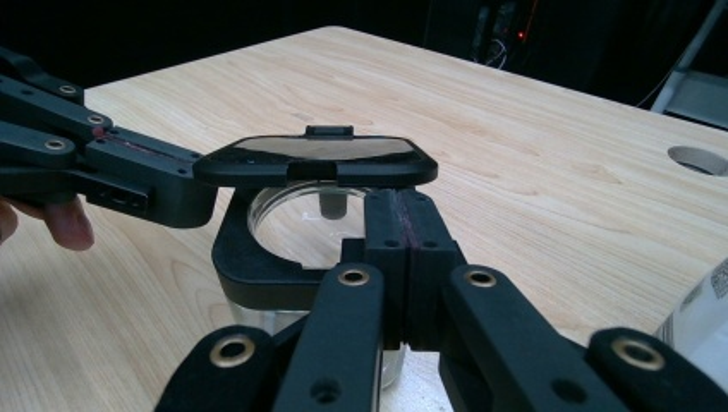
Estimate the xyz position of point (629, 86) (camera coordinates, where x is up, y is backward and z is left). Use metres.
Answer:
(0.485, -1.507, -1.082)

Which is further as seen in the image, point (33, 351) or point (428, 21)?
point (428, 21)

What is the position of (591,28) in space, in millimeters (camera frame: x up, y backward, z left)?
(653, -1362, -839)

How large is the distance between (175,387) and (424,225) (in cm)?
5.8

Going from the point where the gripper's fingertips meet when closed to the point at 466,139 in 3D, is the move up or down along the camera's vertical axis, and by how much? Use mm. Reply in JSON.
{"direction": "up", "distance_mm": 68}

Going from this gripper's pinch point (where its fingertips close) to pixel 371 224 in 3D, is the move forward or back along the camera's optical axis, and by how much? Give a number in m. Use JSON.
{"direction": "back", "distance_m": 0.023}

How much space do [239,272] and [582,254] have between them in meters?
0.218

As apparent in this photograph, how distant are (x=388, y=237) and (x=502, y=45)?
1.933m

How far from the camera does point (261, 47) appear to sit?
1.810 feet

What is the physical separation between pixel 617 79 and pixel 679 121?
139.2 centimetres

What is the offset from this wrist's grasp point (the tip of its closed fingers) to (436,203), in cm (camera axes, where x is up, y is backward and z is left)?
(0.8, -16.4, -4.5)

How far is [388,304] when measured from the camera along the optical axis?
3.12 inches

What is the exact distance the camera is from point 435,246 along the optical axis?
0.080 metres

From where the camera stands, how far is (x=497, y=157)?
32.8 cm

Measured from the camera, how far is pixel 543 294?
21.4cm

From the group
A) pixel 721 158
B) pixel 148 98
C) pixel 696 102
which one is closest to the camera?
pixel 721 158

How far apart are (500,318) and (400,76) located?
0.451 m

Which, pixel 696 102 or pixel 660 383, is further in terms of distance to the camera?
pixel 696 102

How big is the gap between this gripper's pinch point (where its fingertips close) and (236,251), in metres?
0.053

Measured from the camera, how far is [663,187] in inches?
11.68

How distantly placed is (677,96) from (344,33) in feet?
4.325

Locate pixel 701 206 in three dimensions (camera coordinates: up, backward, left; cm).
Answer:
(-0.1, -28.0, -25.5)

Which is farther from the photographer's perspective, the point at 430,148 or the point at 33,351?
the point at 430,148

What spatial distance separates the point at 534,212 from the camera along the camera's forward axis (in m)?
0.271

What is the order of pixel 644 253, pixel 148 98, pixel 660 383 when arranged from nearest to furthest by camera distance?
pixel 660 383, pixel 644 253, pixel 148 98

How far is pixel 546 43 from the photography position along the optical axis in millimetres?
1550

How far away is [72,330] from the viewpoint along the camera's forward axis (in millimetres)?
191
